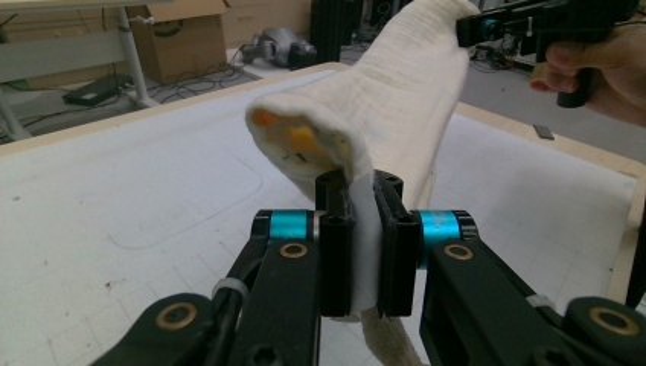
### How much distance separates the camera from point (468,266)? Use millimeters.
68 mm

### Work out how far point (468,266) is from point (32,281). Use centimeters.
29.1 cm

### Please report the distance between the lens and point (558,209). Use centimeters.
33.1 cm

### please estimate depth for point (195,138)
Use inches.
16.0 in

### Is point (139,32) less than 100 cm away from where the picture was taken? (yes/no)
no

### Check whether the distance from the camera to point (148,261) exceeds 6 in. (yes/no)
yes

